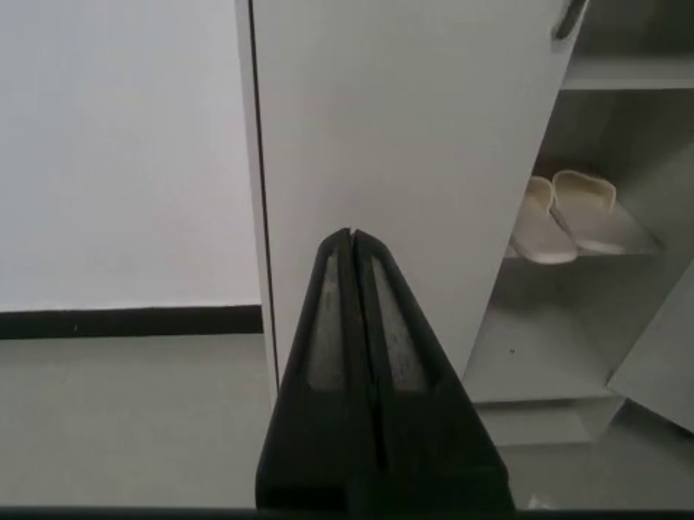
The point at x=555, y=64 to the point at x=281, y=166, how far? In millimeters, please. No need to be exact. Digits only.
218

Figure out whether the point at x=401, y=130 or the point at x=2, y=182 is nearer the camera.
point at x=401, y=130

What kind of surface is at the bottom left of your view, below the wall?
It is a plain, light grey floor.

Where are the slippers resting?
They are on a shelf inside the open cabinet on the right.

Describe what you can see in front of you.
My dark gripper fingers point toward a pale cabinet with an open compartment on the right. A pair of light-coloured slippers sits on a shelf inside it. To the left there is a white wall with a black baseboard above a light grey floor.

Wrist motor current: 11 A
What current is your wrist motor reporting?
My wrist motor is reporting a current of 11 A.

Which is nearest the camera out of the point at x=101, y=88 and the point at x=281, y=166?
point at x=281, y=166

